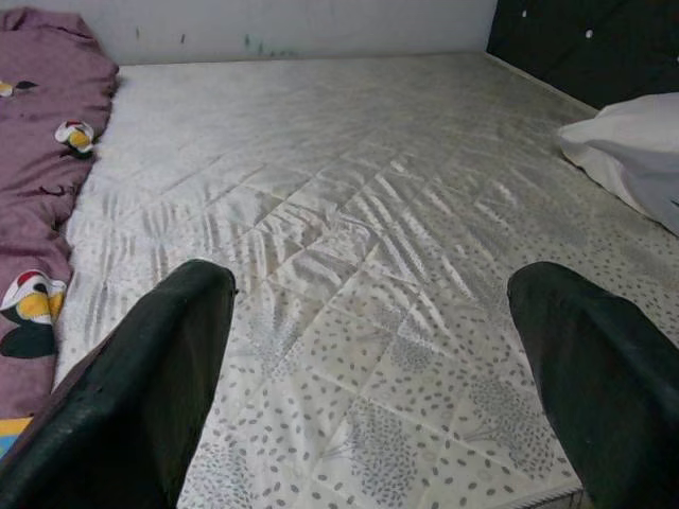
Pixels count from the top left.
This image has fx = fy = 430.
### How far from the camera would you say the surface at (x=327, y=121) is in mm?
Approximately 996 millimeters.

### From this vantage point, how far off is the surface at (x=230, y=481) in mm?
Approximately 388 millimeters.

### the surface at (x=37, y=189) vs the surface at (x=587, y=431), which is further away
The surface at (x=37, y=189).

